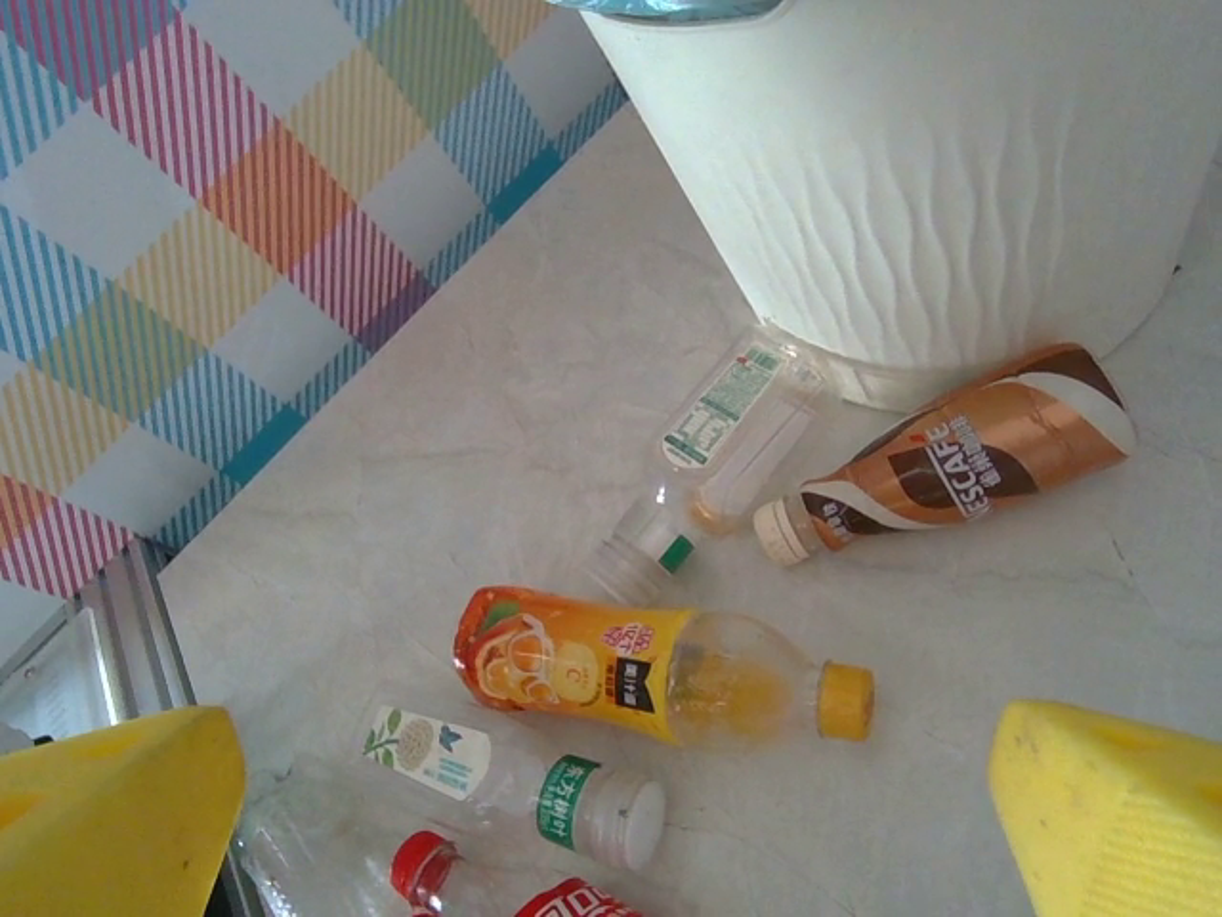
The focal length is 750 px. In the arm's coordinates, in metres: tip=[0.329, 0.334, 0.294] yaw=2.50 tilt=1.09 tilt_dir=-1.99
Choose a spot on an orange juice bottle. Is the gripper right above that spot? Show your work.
Orange juice bottle: at (650, 679)
Spot straight below the gripper: (883, 889)
Offset right in the image ≈ -0.076 m
Offset up in the image ≈ 0.080 m
Image right, in the arm's axes = (cos(yaw), sin(yaw)) = (cos(2.50), sin(2.50)) = (-0.801, 0.598)
Image up, in the arm's axes = (-sin(yaw), cos(yaw)) = (-0.598, -0.801)
Move = offset right × image right + offset up × image up = -0.076 × (-0.801, 0.598) + 0.080 × (-0.598, -0.801) = (0.013, -0.110) m
Target = tip + move = (0.329, 0.334) + (0.013, -0.110) = (0.342, 0.224) m
Length of the move = √(0.013² + (-0.110)²) = 0.111 m
Lined up (within 0.02 m)? 0.111 ≥ 0.02, so no
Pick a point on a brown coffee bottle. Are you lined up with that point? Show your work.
Brown coffee bottle: at (955, 469)
Spot straight below the gripper: (883, 889)
Offset right in the image ≈ 0.067 m
Offset up in the image ≈ 0.152 m
Image right, in the arm's axes = (cos(yaw), sin(yaw)) = (cos(2.50), sin(2.50)) = (-0.801, 0.598)
Image up, in the arm's axes = (-sin(yaw), cos(yaw)) = (-0.598, -0.801)
Move = offset right × image right + offset up × image up = 0.067 × (-0.801, 0.598) + 0.152 × (-0.598, -0.801) = (-0.145, -0.082) m
Target = tip + move = (0.329, 0.334) + (-0.145, -0.082) = (0.184, 0.252) m
Length of the move = √((-0.145)² + (-0.082)²) = 0.167 m
Lined up (within 0.02 m)? 0.167 ≥ 0.02, so no
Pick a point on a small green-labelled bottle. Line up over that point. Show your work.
Small green-labelled bottle: at (506, 774)
Spot straight below the gripper: (883, 889)
Offset right in the image ≈ -0.152 m
Offset up in the image ≈ 0.048 m
Image right, in the arm's axes = (cos(yaw), sin(yaw)) = (cos(2.50), sin(2.50)) = (-0.801, 0.598)
Image up, in the arm's axes = (-sin(yaw), cos(yaw)) = (-0.598, -0.801)
Move = offset right × image right + offset up × image up = -0.152 × (-0.801, 0.598) + 0.048 × (-0.598, -0.801) = (0.093, -0.129) m
Target = tip + move = (0.329, 0.334) + (0.093, -0.129) = (0.422, 0.205) m
Length of the move = √(0.093² + (-0.129)²) = 0.159 m
Lined up to begin with (within 0.02 m)? 0.159 ≥ 0.02, so no
